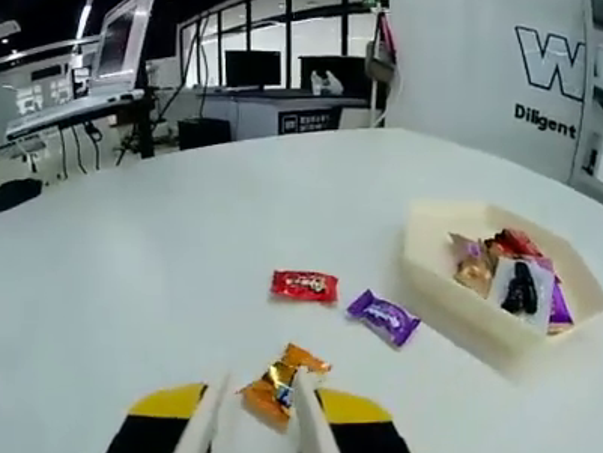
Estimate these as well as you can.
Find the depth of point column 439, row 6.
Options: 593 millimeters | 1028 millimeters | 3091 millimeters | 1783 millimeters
1783 millimeters
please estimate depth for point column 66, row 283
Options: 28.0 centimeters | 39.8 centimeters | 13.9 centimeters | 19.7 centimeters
19.7 centimeters
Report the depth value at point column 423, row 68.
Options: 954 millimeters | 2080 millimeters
2080 millimeters
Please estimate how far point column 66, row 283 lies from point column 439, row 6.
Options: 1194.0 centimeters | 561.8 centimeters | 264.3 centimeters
264.3 centimeters
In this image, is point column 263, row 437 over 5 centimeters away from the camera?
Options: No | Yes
Yes
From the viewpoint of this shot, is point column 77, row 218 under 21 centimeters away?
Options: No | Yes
No
